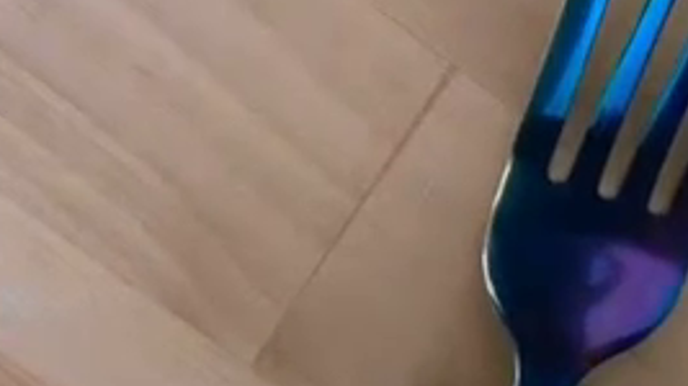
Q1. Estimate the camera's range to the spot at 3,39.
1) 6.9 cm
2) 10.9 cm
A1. 2) 10.9 cm

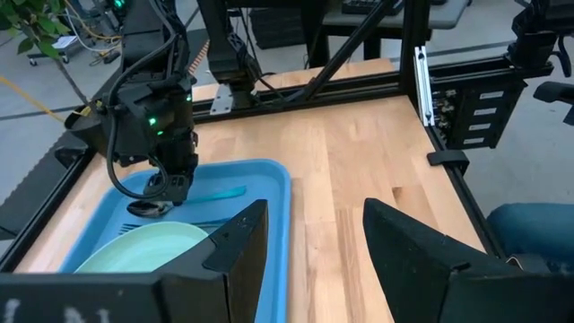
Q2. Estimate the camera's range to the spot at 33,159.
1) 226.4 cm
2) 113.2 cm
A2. 1) 226.4 cm

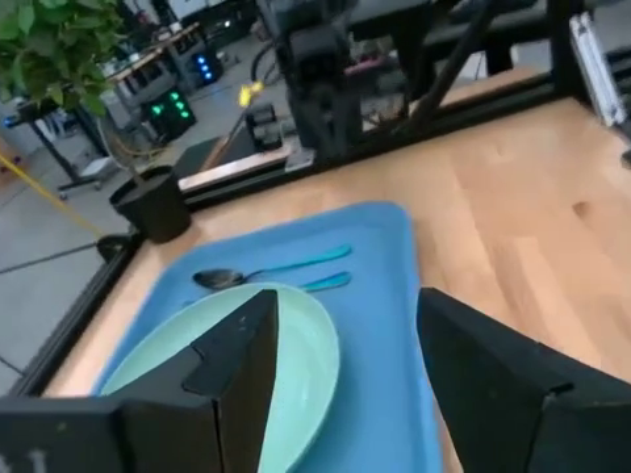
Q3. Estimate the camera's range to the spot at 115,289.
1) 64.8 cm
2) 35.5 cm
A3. 1) 64.8 cm

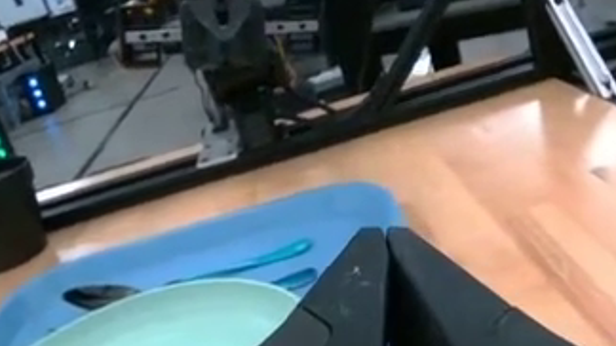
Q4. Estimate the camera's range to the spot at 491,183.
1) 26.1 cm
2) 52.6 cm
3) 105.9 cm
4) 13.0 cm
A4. 2) 52.6 cm

